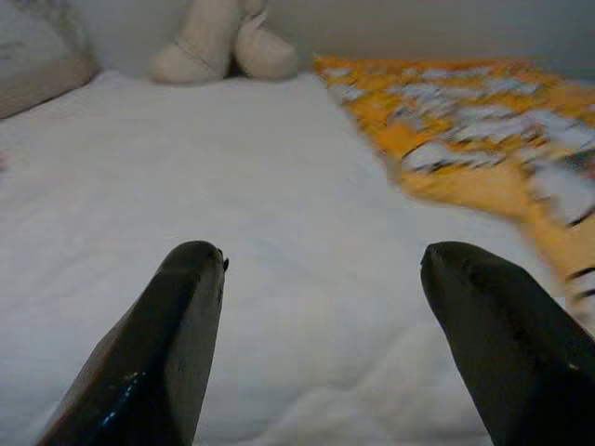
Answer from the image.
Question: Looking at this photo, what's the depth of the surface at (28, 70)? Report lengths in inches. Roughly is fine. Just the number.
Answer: 36

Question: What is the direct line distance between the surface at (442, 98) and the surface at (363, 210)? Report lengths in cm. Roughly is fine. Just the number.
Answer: 58

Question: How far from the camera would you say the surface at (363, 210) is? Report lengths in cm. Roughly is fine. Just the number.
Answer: 49

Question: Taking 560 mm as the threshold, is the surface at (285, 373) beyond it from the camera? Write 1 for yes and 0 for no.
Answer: 0

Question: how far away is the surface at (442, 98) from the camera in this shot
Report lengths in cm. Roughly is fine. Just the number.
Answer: 92

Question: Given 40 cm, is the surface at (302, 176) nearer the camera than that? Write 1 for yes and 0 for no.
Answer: 0

